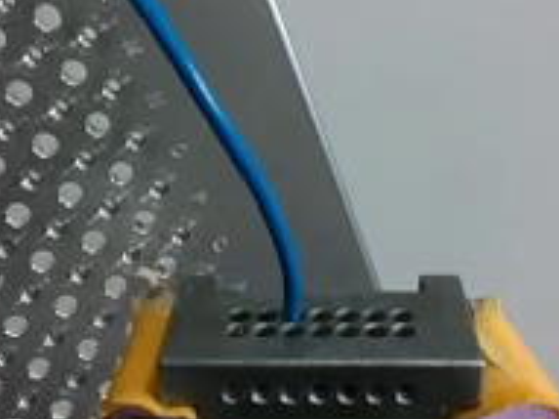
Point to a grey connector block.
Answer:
(320, 356)

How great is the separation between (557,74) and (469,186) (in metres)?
0.056

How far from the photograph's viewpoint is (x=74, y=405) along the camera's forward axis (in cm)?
35.1

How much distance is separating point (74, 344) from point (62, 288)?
0.078 feet

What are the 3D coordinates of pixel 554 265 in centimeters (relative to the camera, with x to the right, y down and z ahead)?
(12.3, 2.5, 39.1)

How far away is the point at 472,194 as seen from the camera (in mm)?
363

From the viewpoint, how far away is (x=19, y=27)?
0.303 meters

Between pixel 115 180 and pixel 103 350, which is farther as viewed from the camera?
pixel 103 350

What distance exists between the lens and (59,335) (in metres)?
0.345

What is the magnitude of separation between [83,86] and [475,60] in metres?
0.148

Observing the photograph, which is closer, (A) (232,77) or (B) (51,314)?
(A) (232,77)

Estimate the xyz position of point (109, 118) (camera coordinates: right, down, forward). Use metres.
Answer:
(-0.060, -0.032, 0.316)

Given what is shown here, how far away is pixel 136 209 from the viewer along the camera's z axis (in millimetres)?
328

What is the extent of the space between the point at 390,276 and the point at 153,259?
0.329 ft

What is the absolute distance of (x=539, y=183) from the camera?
1.215ft

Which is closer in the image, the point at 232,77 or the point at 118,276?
the point at 232,77

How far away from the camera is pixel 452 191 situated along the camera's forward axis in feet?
1.181

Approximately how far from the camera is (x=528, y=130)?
35.8 centimetres
